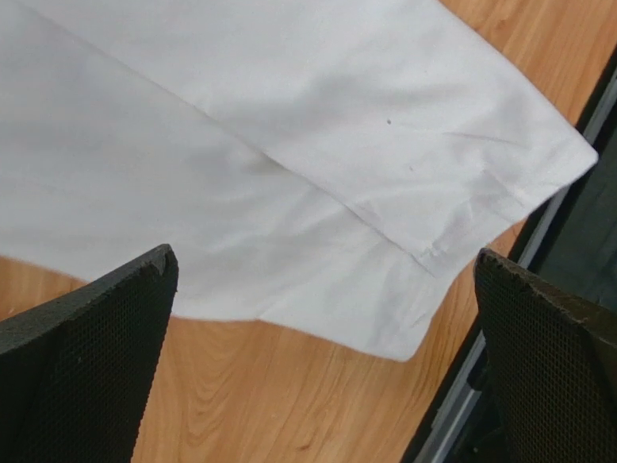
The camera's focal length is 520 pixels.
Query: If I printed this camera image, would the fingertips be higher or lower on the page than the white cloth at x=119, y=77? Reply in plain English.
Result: The fingertips are lower in the camera image.
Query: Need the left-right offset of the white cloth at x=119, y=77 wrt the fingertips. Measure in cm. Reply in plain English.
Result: That's 9.0 centimetres left.
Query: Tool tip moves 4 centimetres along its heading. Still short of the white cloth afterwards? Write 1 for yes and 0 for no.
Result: 1
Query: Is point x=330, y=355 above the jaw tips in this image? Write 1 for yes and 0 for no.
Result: 0.
